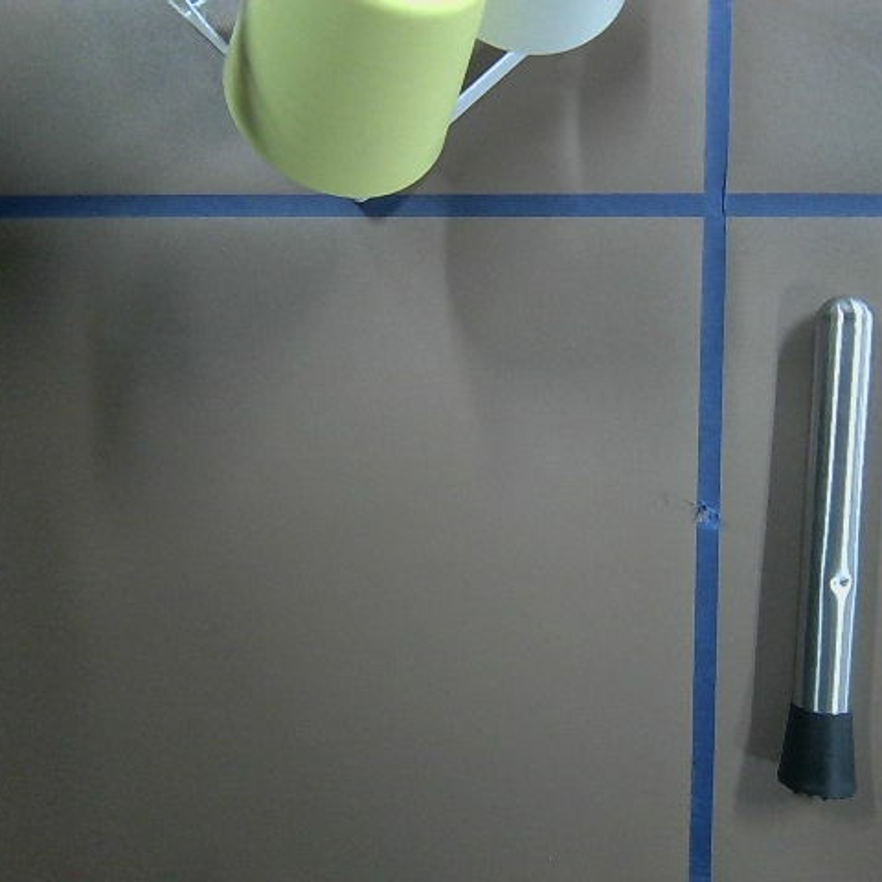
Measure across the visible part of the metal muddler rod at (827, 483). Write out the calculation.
Real size ≈ 20.4 cm
Endpoints: (816, 794), (835, 300)
Apparent size = √((835 − 816)² + (794 − 300)²) = 494 px
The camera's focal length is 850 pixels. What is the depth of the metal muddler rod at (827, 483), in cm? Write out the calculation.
Depth = focal length × real size ÷ apparent size = 850 × 20.4 ÷ 494 = 35.1 cm
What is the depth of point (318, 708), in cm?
38.7
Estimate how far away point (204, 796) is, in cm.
39.1
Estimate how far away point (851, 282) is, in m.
0.37
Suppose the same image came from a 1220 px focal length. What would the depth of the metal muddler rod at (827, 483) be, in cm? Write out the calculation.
Depth = focal length × real size ÷ apparent size = 1220 × 20.4 ÷ 494 = 50.4 cm
